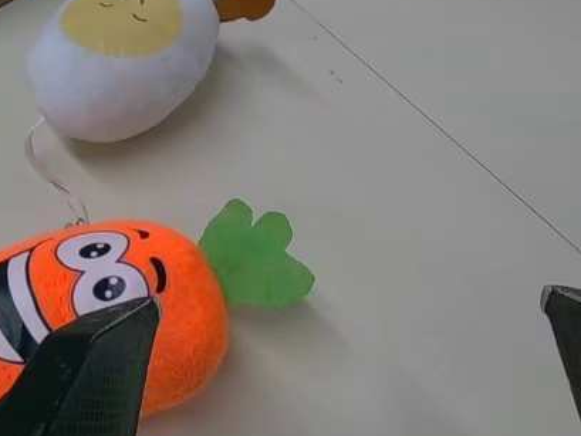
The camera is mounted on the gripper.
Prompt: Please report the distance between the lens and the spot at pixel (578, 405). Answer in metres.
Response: 0.092

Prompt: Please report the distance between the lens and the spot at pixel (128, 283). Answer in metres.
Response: 0.168

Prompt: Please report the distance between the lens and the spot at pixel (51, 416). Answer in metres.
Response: 0.062

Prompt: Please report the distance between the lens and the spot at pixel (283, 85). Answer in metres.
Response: 0.315

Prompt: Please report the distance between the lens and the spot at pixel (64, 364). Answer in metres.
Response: 0.069

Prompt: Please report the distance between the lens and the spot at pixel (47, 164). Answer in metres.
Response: 0.256

